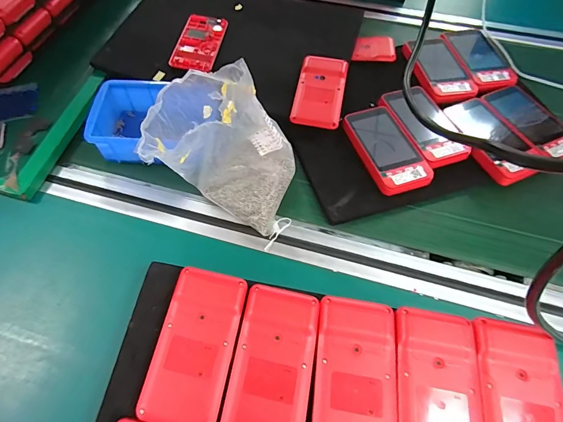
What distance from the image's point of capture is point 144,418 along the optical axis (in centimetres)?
26.8

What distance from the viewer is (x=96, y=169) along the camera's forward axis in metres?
0.440

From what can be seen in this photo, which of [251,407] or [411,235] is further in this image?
[411,235]

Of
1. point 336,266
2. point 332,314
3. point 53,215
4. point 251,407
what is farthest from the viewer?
point 53,215

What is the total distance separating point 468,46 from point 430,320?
439 mm

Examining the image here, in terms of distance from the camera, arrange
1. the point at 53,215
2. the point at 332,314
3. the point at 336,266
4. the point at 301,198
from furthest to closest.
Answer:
the point at 53,215 > the point at 301,198 > the point at 336,266 > the point at 332,314

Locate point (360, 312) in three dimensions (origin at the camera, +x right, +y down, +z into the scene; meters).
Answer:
(0.065, 0.085, 0.312)

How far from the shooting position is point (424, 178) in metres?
0.420

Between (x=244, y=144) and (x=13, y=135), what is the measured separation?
0.994 ft

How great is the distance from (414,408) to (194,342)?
17.7 centimetres

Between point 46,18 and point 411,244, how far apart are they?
56.8 centimetres

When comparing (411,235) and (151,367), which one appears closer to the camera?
(151,367)

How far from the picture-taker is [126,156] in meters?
0.432

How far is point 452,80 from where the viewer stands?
50.2cm

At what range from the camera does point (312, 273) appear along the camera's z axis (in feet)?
1.278

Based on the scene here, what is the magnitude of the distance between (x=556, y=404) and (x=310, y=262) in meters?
0.218

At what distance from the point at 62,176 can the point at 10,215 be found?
12.7 cm

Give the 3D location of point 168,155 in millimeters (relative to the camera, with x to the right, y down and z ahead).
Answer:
(-108, -53, 325)

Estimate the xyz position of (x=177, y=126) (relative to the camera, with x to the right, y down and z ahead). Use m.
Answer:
(-0.110, -0.090, 0.359)

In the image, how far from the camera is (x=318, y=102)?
46.8 cm

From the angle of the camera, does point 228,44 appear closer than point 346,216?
No

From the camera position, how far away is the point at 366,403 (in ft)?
0.929

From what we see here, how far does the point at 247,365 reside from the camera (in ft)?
0.940
